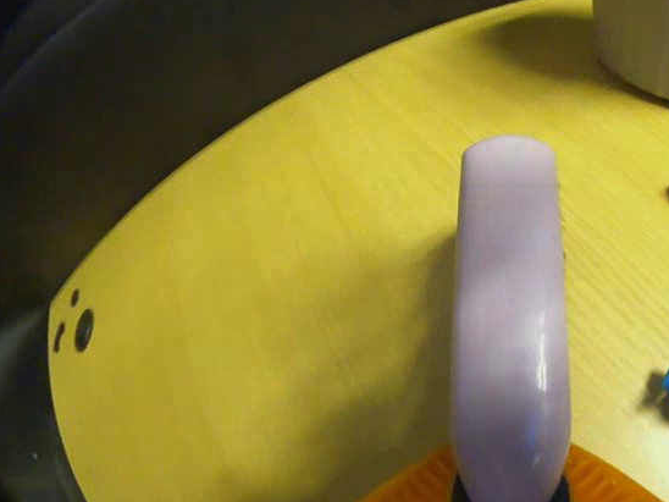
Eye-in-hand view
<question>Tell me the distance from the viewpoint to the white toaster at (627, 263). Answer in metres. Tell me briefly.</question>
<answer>This image doesn't seem to have a white toaster in it.</answer>
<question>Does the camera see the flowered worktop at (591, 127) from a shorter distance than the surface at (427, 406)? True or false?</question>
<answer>This photo doesn't show any flowered worktop.</answer>
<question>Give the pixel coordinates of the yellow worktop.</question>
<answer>(274, 307)</answer>
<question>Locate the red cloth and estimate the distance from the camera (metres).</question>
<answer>This photo doesn't show any red cloth.</answer>
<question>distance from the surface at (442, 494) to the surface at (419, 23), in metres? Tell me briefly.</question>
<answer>0.414 m or so.</answer>
